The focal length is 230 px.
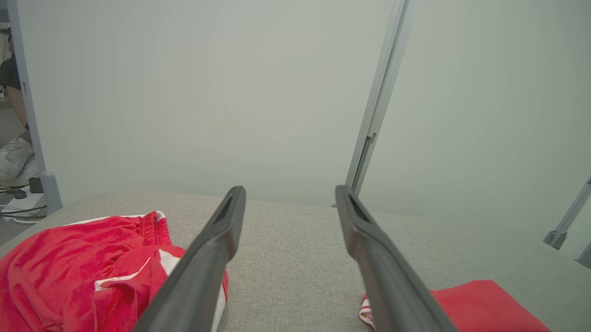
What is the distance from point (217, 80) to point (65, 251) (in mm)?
539

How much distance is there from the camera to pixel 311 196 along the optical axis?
80.5 cm

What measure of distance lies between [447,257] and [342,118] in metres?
0.484

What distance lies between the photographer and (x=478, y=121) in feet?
2.543

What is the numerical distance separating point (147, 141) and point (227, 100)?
279mm

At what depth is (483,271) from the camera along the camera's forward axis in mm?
357

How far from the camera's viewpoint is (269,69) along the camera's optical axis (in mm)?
655

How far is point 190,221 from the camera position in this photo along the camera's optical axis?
370mm

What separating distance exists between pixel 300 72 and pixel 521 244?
2.292ft

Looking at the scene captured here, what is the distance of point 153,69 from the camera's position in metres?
0.620

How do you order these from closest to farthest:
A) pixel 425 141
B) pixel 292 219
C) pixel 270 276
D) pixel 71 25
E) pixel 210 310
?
pixel 210 310 → pixel 270 276 → pixel 292 219 → pixel 71 25 → pixel 425 141

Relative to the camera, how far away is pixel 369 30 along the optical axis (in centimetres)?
64.7

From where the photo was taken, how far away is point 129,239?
282 mm

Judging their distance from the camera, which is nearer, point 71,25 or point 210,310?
point 210,310

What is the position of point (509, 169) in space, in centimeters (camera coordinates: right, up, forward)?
(83.4, 2.2, 85.1)

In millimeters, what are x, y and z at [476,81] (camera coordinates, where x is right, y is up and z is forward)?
(600, 312, 727)

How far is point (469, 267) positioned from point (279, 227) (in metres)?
0.322

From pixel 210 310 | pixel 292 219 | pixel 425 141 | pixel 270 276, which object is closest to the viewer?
pixel 210 310

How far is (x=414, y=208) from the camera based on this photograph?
34.53 inches

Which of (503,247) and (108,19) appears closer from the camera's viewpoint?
(503,247)

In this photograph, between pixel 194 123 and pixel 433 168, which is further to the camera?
pixel 433 168

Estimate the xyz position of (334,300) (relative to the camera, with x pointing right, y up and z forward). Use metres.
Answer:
(0.045, -0.146, 0.262)

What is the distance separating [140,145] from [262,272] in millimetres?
628
